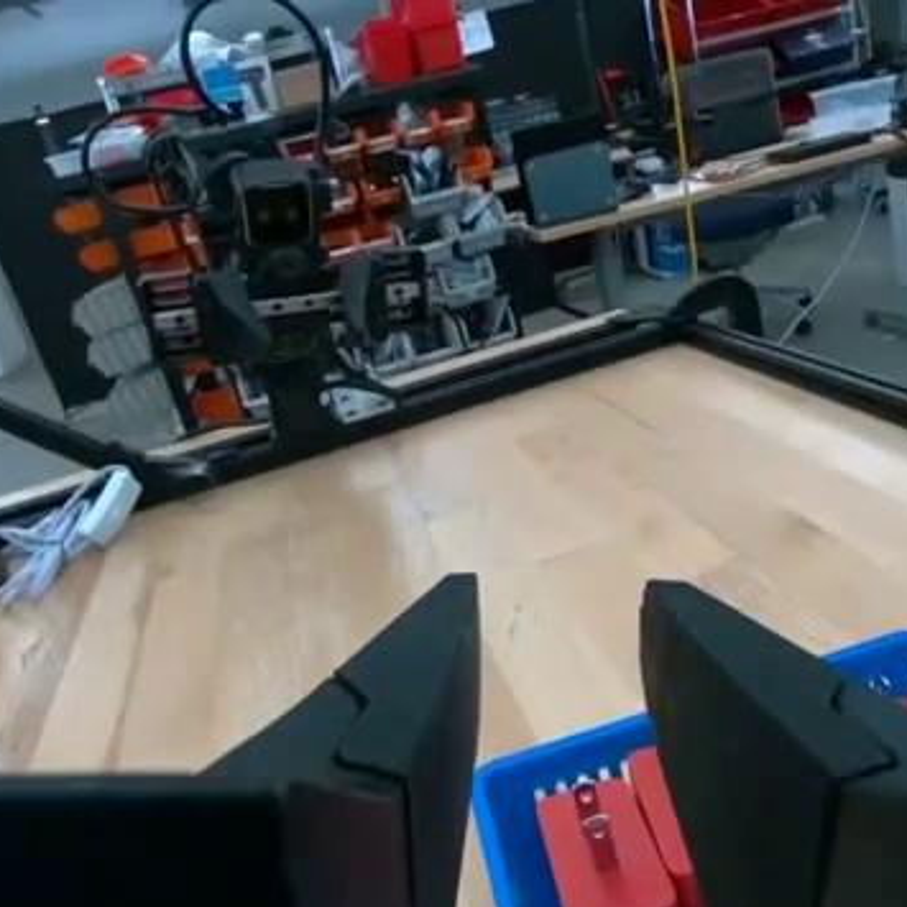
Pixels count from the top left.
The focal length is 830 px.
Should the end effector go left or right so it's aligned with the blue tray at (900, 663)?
Should be right.
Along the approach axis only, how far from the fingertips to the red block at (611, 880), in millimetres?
Approximately 60 millimeters.
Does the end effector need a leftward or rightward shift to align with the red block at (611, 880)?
Right, no doubt.
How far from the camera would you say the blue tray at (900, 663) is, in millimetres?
It's roughly 255 millimeters from the lens.
